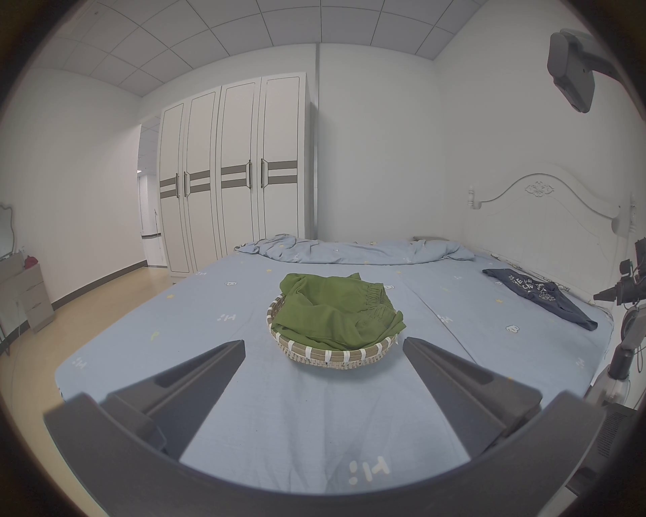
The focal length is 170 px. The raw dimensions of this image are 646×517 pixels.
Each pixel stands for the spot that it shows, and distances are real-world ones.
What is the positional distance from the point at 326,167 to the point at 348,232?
76.6 centimetres

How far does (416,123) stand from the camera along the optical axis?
1.55 meters

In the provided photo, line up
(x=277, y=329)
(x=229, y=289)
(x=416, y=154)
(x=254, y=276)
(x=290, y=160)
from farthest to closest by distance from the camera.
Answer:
(x=416, y=154) > (x=290, y=160) > (x=254, y=276) > (x=229, y=289) > (x=277, y=329)

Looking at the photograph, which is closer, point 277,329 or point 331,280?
point 277,329

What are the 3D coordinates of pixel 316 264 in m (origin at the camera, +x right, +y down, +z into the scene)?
(-0.036, 0.032, 0.900)

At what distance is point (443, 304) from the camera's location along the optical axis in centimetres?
50.1

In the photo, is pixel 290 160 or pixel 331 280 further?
pixel 290 160

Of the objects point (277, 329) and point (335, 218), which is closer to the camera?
point (277, 329)

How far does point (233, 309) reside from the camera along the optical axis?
47.7cm

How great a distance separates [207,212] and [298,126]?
1107mm

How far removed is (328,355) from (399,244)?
1.05 meters

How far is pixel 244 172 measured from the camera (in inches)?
51.26

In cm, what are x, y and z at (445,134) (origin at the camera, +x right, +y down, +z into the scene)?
(148.5, -151.3, 154.6)

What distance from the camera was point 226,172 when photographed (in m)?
1.30

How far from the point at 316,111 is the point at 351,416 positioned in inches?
91.66

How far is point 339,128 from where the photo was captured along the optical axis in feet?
5.35

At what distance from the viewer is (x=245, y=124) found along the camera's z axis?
1.17 meters

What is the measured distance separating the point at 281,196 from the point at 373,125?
1357 mm

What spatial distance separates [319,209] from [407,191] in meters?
1.04

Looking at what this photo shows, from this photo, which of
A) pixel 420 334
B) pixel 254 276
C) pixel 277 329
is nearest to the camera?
pixel 277 329

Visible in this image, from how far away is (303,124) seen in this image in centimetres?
118.0

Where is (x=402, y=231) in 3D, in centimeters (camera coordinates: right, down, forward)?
(93.3, -32.5, 192.6)

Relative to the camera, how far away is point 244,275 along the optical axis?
29.38 inches
